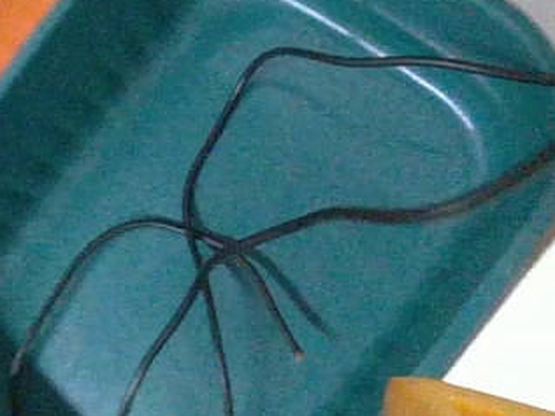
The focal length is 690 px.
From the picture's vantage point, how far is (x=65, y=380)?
270mm

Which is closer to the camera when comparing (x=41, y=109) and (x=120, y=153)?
(x=41, y=109)

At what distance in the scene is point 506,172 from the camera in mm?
243

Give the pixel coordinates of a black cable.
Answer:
(209, 255)

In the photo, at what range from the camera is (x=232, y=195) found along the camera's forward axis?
0.27 meters

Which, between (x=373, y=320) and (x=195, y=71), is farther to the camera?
(x=195, y=71)

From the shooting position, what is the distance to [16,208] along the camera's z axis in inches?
10.64

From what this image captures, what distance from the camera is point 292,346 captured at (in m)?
0.26

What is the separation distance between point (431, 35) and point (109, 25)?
11.5 cm

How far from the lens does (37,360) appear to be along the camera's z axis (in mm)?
272

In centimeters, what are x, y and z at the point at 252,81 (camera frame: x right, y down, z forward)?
(-1.0, -5.0, 27.3)

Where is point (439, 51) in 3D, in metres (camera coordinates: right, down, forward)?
(0.055, -0.054, 0.244)

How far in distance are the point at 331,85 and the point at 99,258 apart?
0.12 metres

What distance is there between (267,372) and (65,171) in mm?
114

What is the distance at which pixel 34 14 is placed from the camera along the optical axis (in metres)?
0.25

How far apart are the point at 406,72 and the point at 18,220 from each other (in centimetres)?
16.5

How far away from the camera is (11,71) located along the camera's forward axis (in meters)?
0.22
